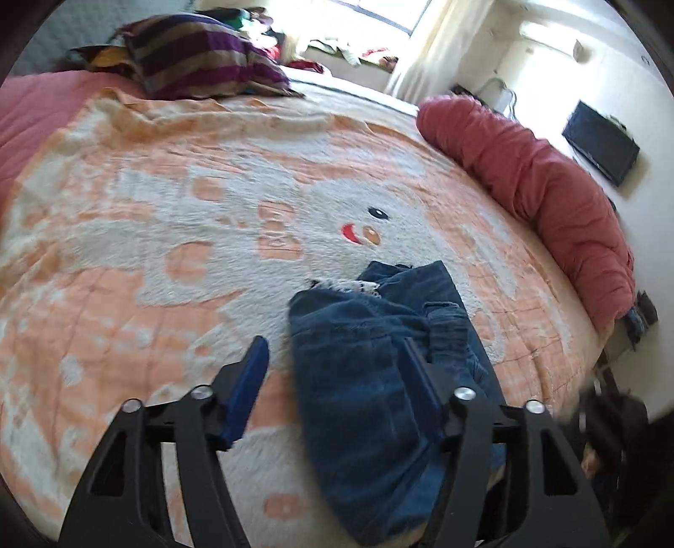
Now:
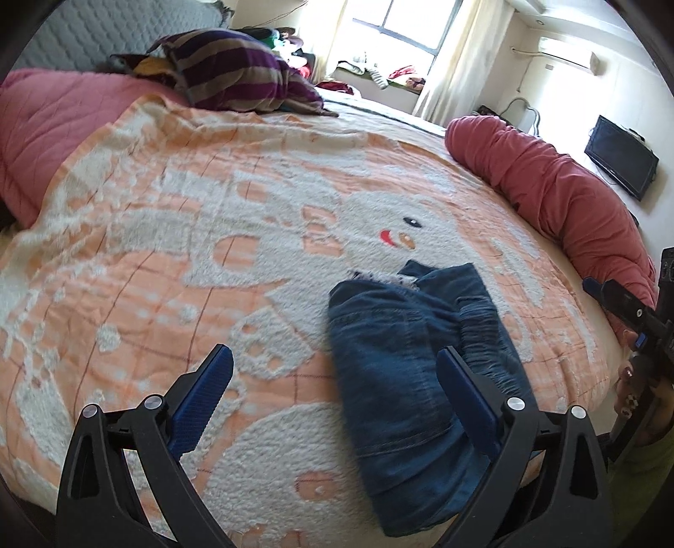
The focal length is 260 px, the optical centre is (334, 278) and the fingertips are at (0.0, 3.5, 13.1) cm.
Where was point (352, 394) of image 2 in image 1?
[313, 414]
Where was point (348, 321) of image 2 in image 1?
[306, 336]
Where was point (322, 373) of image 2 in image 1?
[280, 394]
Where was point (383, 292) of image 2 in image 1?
[344, 303]
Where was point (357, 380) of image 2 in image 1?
[318, 399]
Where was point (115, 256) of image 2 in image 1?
[70, 277]
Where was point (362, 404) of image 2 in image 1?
[323, 424]
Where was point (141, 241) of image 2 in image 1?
[95, 257]
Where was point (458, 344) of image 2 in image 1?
[425, 351]
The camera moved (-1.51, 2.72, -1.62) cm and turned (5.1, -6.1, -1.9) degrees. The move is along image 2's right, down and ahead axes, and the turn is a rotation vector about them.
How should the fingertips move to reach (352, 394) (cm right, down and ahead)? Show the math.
Same point in image 1: (313, 414)
Lens distortion: too large to triangulate
Depth ≈ 15.4 cm
Right of the camera ≈ 1.2 cm
Down from the camera ≈ 7.5 cm
Offset = (right, down, depth) − fingertips = (1.2, 7.5, 15.4) − (0.0, 3.5, 13.1) = (1.2, 4.0, 2.3) cm
Would closing now pinch that exact spot? no
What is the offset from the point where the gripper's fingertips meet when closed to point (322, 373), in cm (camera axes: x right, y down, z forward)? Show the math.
Same point in image 1: (280, 394)
Lens distortion: too large to triangulate
Depth ≈ 18.3 cm
Right of the camera ≈ -0.9 cm
Down from the camera ≈ 7.1 cm
Offset = (right, down, depth) − fingertips = (-0.9, 7.1, 18.3) − (0.0, 3.5, 13.1) = (-0.9, 3.6, 5.2) cm
Would closing now pinch that exact spot? no
